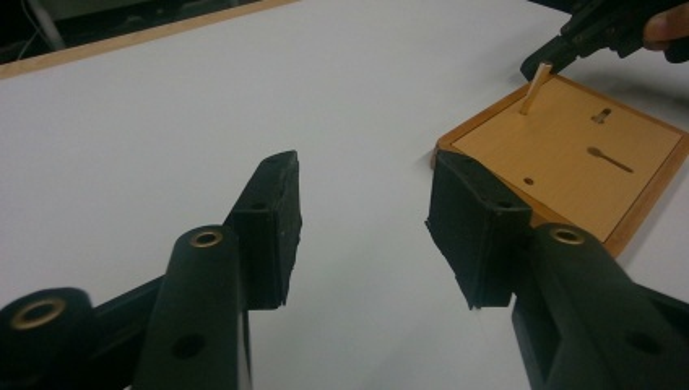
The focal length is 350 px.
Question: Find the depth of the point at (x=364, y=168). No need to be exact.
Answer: 10in.

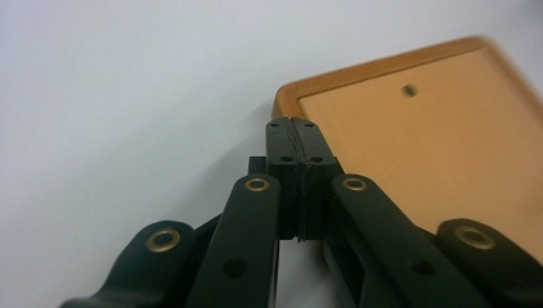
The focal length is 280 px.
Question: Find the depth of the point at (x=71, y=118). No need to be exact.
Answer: 6in.

